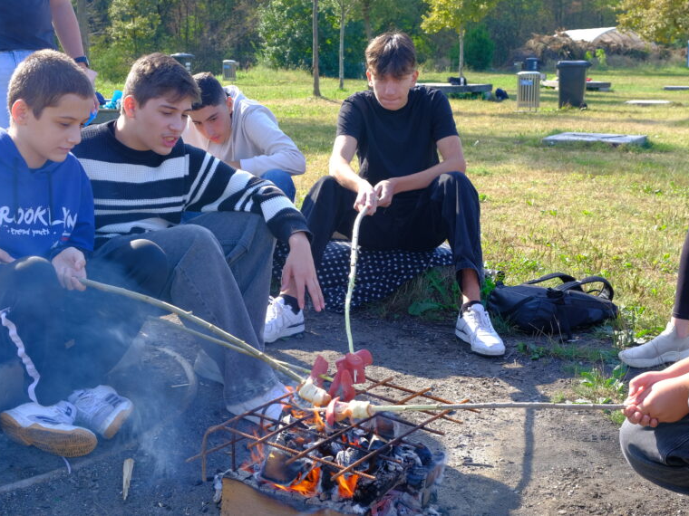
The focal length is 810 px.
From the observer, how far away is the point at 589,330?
4175mm

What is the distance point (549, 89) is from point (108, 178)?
2408 cm

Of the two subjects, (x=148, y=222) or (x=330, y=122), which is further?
(x=330, y=122)

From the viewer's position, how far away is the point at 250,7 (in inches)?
1420

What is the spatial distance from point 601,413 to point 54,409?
2.09m

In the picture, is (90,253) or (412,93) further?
(412,93)

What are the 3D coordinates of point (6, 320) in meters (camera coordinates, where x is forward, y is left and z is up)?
(2.70, 1.13, -0.21)

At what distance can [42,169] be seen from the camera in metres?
2.94

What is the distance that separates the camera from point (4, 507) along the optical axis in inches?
96.5

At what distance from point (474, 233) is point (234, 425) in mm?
1926

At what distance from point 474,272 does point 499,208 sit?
312 centimetres

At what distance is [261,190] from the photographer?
3.41 m

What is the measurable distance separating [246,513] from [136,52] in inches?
1086

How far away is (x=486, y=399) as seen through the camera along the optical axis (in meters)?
3.42

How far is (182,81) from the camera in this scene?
315cm

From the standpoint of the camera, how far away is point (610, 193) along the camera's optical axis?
7764 mm

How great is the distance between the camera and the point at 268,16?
3232 centimetres

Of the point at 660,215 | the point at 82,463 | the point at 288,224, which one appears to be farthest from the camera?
the point at 660,215

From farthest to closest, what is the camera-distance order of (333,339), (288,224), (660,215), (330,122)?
(330,122) → (660,215) → (333,339) → (288,224)

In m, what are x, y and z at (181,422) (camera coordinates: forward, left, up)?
(3.07, 0.62, -0.63)

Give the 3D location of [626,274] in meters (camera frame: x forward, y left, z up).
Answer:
(4.90, -1.69, -0.10)

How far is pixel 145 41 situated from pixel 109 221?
27339 millimetres
